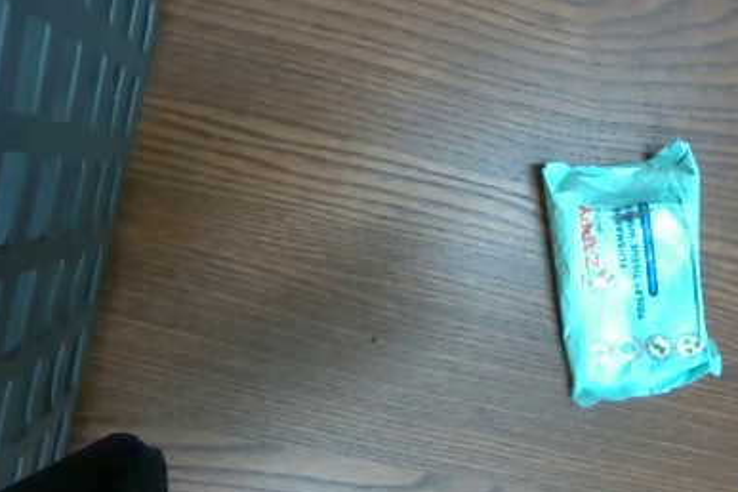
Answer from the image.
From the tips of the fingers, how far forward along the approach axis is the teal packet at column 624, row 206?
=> The teal packet at column 624, row 206 is 21.8 centimeters ahead.
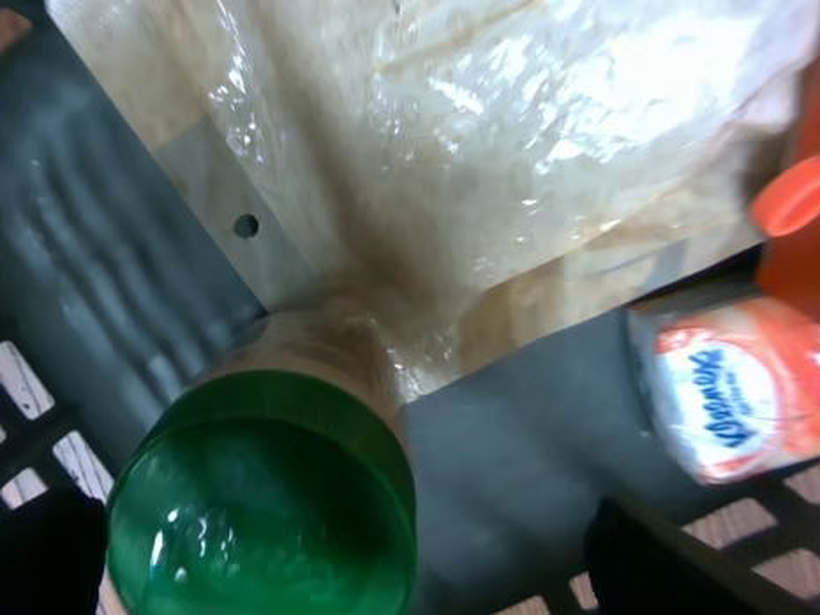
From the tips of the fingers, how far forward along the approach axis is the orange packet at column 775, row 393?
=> The orange packet at column 775, row 393 is 5.9 centimeters ahead.
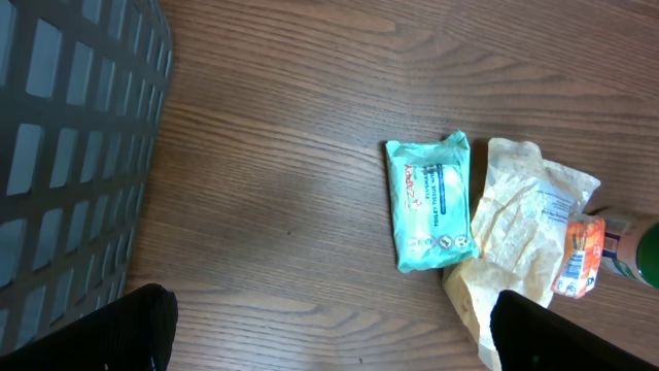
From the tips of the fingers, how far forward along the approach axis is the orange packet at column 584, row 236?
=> The orange packet at column 584, row 236 is 18.4 centimeters ahead.
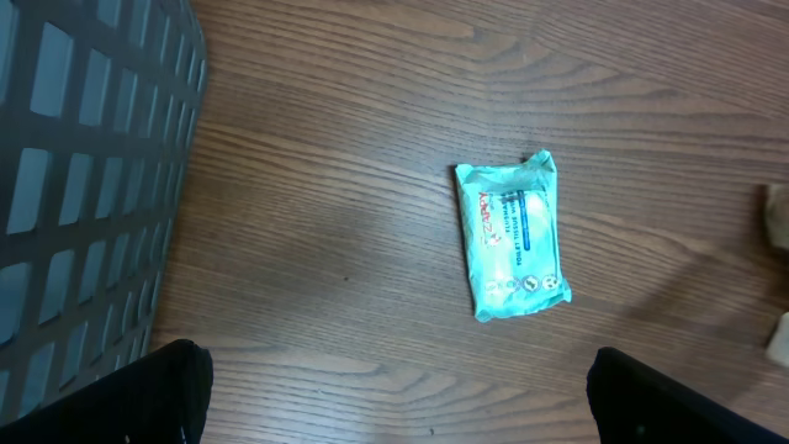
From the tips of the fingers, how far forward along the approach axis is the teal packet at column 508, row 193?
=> The teal packet at column 508, row 193 is 21.8 centimeters ahead.
